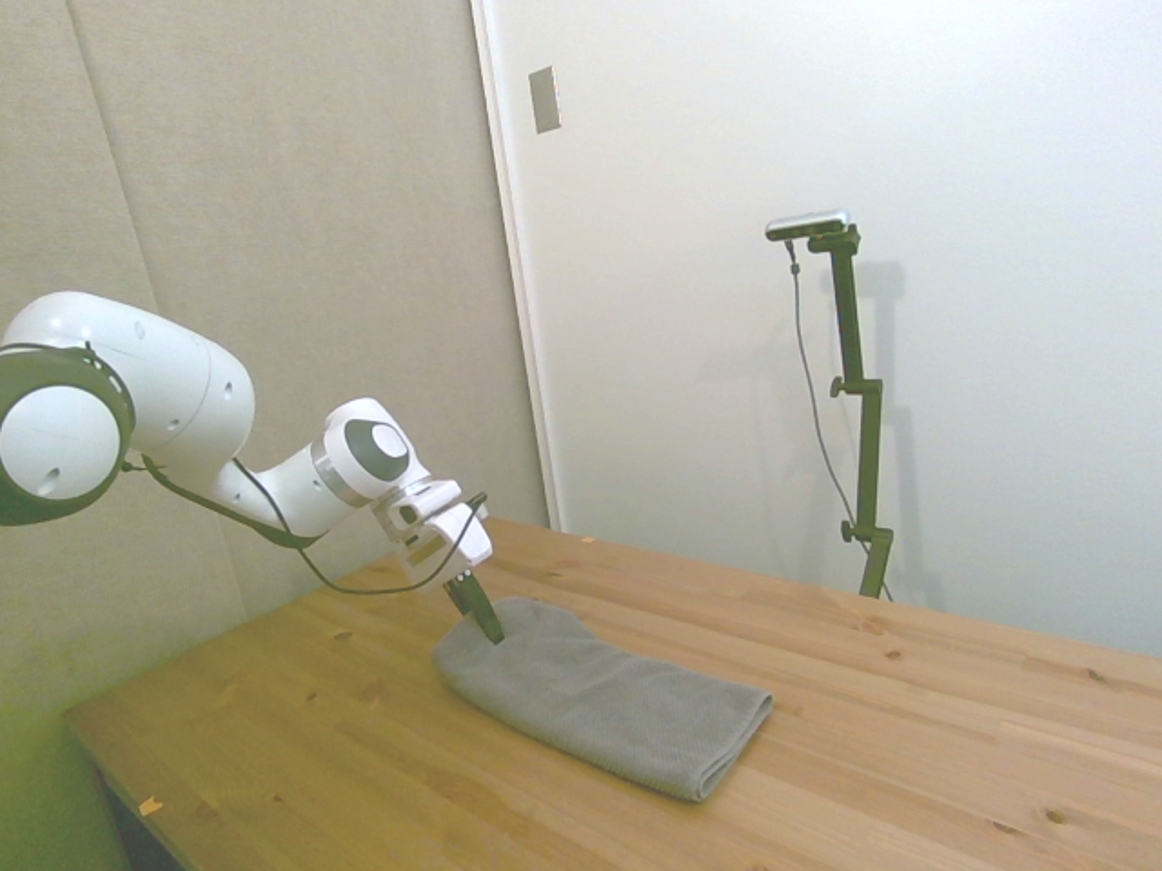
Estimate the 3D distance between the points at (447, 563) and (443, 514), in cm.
7.1
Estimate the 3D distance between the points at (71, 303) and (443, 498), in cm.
42.8
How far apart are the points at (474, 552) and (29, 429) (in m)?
0.483
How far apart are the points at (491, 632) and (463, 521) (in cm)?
15.6
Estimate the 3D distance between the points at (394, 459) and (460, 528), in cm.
10.9
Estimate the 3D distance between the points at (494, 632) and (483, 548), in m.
0.128
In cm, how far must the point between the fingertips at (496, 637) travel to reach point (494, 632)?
1.8
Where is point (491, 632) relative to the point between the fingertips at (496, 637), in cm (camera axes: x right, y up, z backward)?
-0.5, 1.2, 1.7
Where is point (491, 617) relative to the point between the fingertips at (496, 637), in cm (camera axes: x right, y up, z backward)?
-0.5, 2.9, 1.3
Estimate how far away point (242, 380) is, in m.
0.626
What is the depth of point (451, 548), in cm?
85.0
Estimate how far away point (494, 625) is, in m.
0.901
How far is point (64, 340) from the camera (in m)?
0.501
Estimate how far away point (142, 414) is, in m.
0.550
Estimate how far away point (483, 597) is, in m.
0.900
